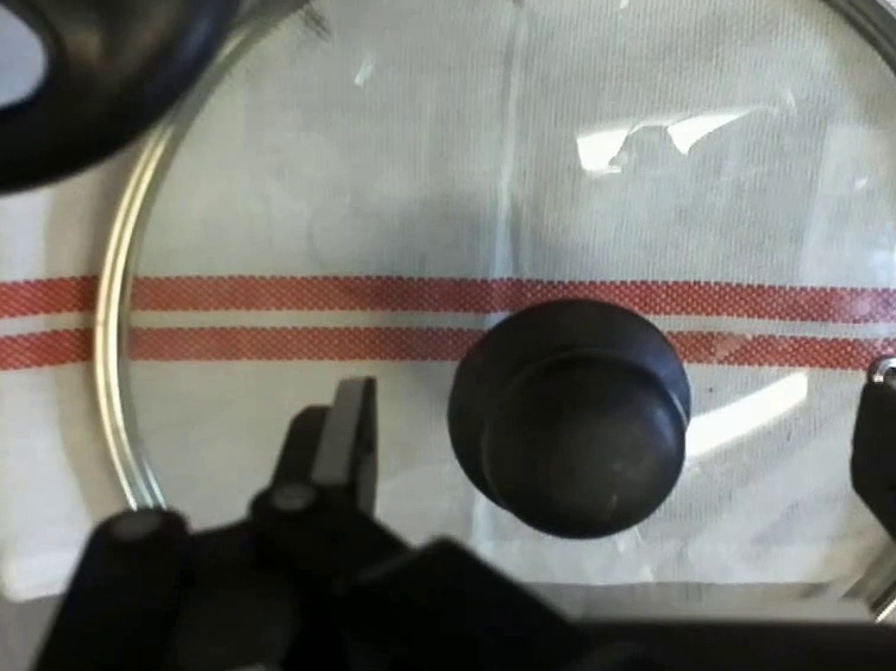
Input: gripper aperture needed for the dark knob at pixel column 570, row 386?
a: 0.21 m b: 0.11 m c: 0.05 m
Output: c
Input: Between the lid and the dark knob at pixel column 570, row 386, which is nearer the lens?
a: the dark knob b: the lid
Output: a
